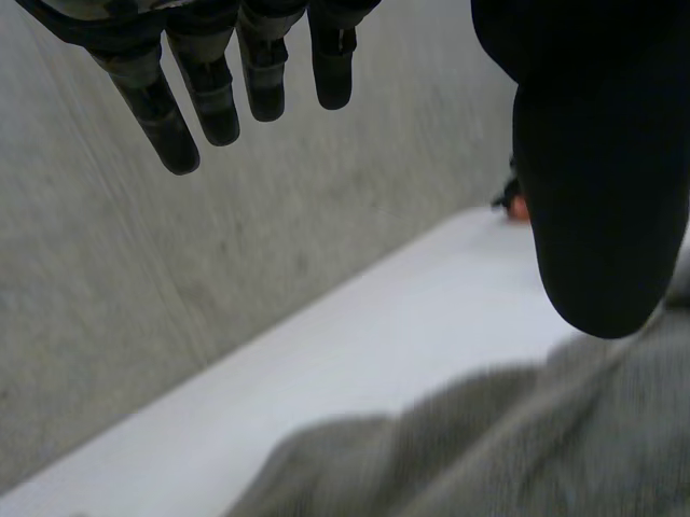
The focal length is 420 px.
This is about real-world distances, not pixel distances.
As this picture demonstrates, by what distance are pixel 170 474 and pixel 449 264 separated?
44.7 centimetres

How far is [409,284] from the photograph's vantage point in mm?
614

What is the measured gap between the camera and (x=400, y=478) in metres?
0.265

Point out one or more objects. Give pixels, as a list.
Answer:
- towel (518, 442)

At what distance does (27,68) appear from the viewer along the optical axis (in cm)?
50.2

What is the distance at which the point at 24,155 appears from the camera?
496mm

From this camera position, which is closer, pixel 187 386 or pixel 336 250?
pixel 187 386

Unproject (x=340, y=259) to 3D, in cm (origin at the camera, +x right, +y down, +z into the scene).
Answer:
(-1.1, -0.6, 77.0)

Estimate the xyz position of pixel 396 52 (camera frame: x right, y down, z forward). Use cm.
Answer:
(10.5, -44.1, 88.3)

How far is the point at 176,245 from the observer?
597 mm

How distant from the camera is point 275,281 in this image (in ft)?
2.259

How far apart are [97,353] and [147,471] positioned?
8.09 inches

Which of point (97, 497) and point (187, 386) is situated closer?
point (97, 497)

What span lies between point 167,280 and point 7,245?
0.598 ft

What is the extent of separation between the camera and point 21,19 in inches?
19.72

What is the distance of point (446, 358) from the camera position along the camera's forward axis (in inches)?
14.88

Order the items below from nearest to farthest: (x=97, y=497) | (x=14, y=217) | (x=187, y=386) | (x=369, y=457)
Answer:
(x=369, y=457) → (x=97, y=497) → (x=14, y=217) → (x=187, y=386)

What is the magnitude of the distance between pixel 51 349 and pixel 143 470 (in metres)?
0.215
